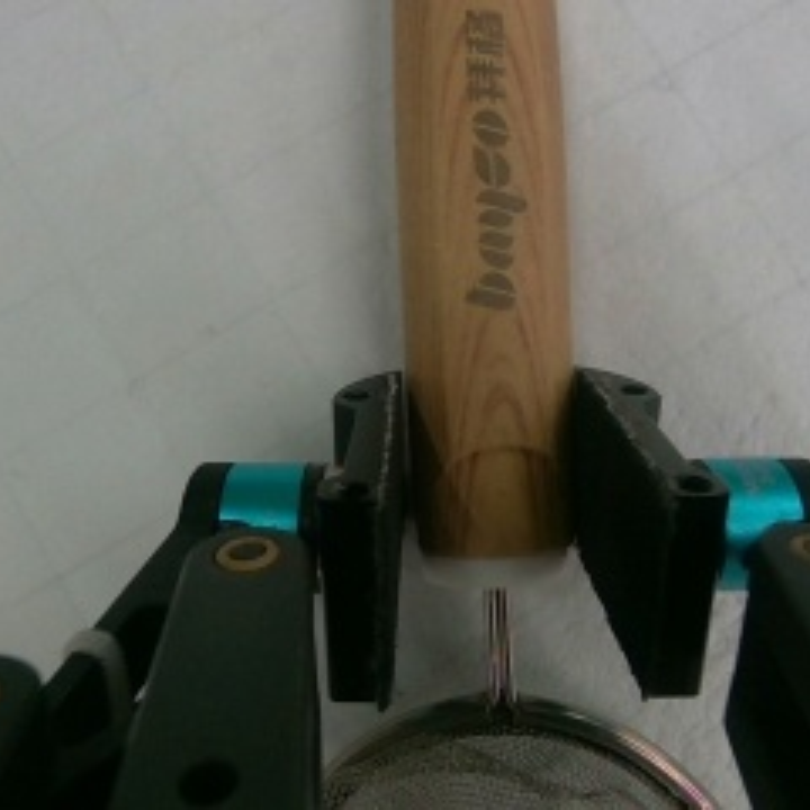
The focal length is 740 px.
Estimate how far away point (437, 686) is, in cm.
10.0
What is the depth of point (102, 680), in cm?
6.4
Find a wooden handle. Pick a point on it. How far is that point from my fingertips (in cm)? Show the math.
Where the fingertips would meet: at (468, 460), depth ≈ 11.2 cm
Wooden handle: at (477, 55), depth ≈ 8.6 cm
Ahead = object depth - fingertip depth = 8.6 - 11.2 = -2.6 cm
Right of the fingertips ≈ -0.1 cm
Down from the fingertips ≈ -5.0 cm
Distance = sqrt(ahead^2 + right^2 + down^2) = sqrt((-2.6)^2 + (-0.1)^2 + (-5.0)^2) = 5.6 cm
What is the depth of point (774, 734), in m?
0.063
